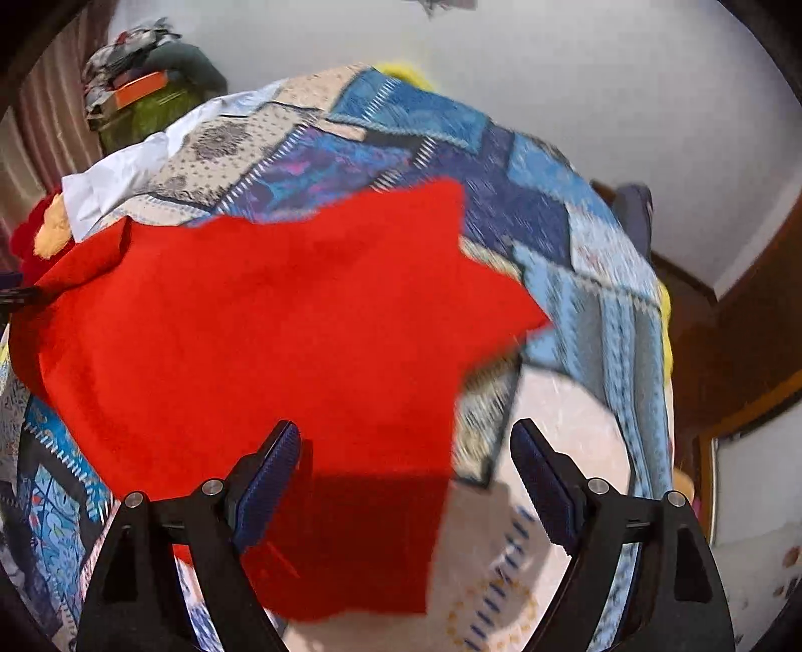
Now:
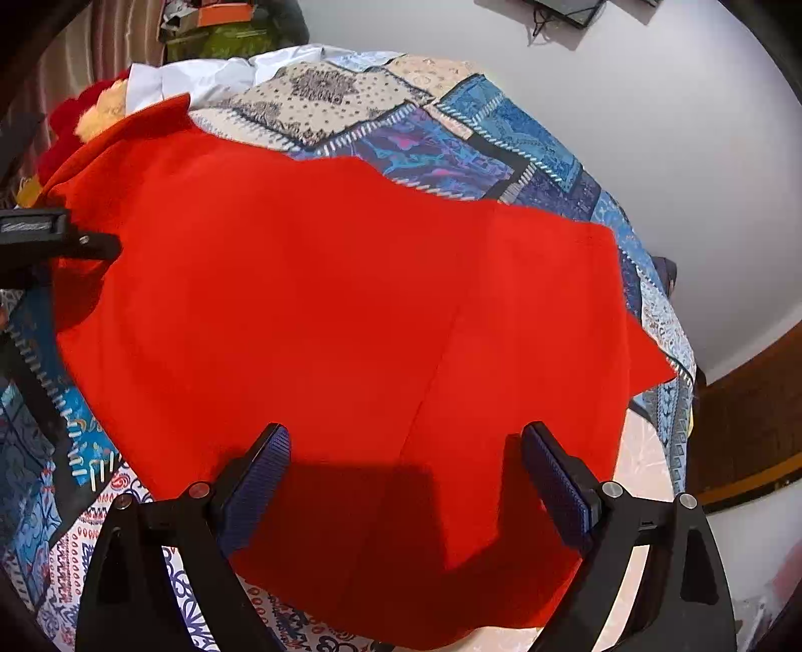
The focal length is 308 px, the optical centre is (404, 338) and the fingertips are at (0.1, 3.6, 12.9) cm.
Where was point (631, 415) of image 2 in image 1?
[532, 376]
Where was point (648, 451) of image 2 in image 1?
[571, 413]
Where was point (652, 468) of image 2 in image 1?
[580, 431]
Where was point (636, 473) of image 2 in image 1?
[556, 441]
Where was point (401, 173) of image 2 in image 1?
[287, 202]
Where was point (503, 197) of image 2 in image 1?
[374, 187]
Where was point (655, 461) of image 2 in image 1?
[584, 422]
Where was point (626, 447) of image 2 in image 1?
[537, 414]
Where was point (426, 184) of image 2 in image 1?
[301, 205]
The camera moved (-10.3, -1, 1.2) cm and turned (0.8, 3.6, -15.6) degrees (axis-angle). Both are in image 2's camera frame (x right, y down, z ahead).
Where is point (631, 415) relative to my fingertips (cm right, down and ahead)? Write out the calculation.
In image 1: (532, 376)
Lens distortion: too large to triangulate
Depth ≈ 17.3 cm
Right of the camera ≈ 16.4 cm
Down from the camera ≈ 5.6 cm
Offset = (right, down, depth) - fingertips = (16.4, 5.6, 17.3) - (0.1, 3.6, 12.9) = (16.3, 2.0, 4.4) cm
Between the fingers? no
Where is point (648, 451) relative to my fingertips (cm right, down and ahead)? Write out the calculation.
In image 1: (571, 413)
Lens distortion: too large to triangulate
Depth ≈ 16.3 cm
Right of the camera ≈ 18.1 cm
Down from the camera ≈ 8.4 cm
Offset = (right, down, depth) - fingertips = (18.1, 8.4, 16.3) - (0.1, 3.6, 12.9) = (18.0, 4.8, 3.4) cm
Between the fingers? no
